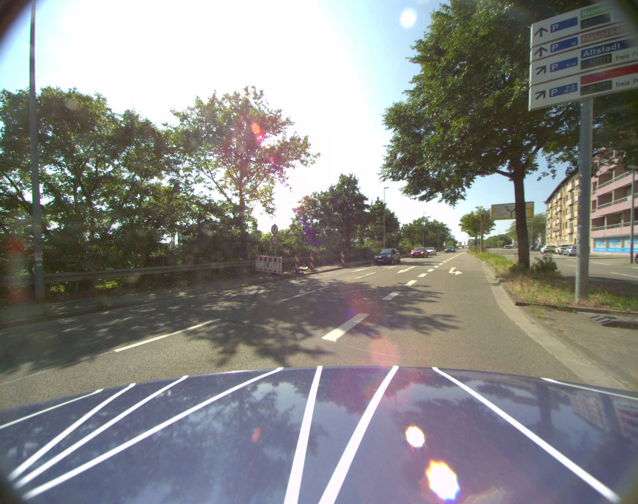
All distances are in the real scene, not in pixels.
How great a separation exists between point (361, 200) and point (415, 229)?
109 feet

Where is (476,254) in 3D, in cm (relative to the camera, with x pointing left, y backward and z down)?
(-2248, -3230, -6)

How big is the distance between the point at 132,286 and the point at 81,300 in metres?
1.52

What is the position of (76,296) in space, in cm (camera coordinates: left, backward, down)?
(824, -759, 142)

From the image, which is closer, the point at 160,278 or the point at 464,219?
the point at 160,278

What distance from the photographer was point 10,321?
5425 mm

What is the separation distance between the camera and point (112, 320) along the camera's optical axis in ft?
19.2

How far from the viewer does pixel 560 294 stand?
6626 millimetres

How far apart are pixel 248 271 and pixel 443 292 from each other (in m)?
10.5

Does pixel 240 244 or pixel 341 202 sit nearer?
pixel 240 244

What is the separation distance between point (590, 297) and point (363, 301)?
620cm

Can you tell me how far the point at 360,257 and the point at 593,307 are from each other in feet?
68.4

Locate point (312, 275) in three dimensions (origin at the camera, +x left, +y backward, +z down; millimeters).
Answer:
(509, -14644, 1379)

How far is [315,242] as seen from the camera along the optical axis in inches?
941

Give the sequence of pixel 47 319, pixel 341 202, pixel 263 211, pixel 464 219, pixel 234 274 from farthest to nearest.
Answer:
pixel 464 219 → pixel 341 202 → pixel 263 211 → pixel 234 274 → pixel 47 319

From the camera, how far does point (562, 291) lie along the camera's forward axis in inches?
287

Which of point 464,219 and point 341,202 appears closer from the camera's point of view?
point 341,202

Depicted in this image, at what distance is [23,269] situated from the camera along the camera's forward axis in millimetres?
7855

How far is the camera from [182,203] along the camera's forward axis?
39.8ft

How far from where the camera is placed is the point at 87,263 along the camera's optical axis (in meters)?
7.89

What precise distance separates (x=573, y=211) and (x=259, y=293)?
6118 cm

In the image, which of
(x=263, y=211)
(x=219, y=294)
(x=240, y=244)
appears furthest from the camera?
(x=263, y=211)

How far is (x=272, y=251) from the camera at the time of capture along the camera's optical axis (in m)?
17.7
